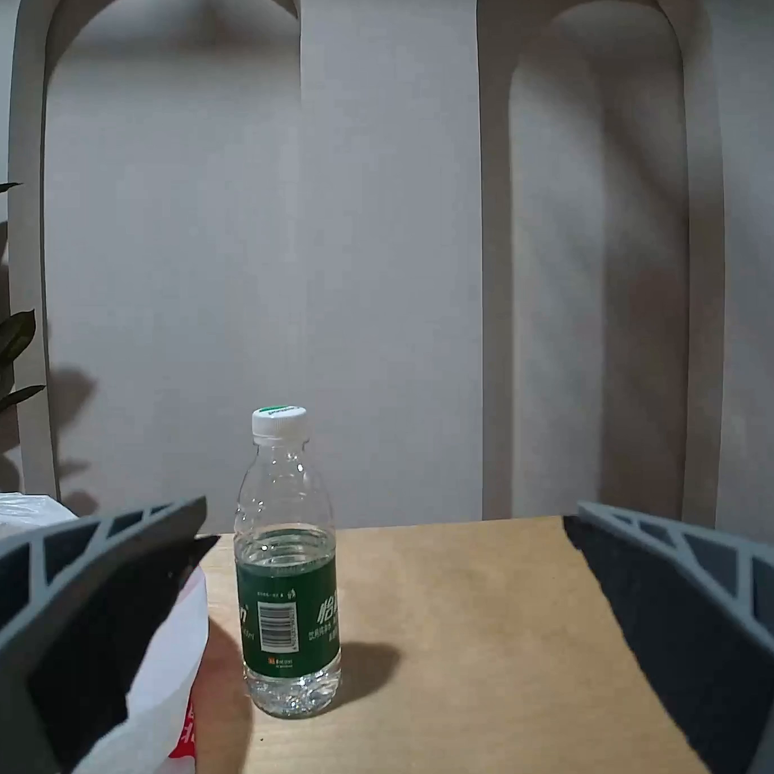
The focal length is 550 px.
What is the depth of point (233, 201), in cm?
165.0
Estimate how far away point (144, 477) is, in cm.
166.8
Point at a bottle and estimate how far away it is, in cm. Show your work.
Position in the image: (283, 506)
Opposite edges: (236, 565), (334, 558)
Span in pixels = sqrt((334 - 236)^2 + (565 - 558)^2) = 98 px
True span: about 5.7 cm
Distance = focal length * true span / span in pixels = 550 * 5.7 / 98 = 32.0 cm
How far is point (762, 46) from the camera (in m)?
1.653
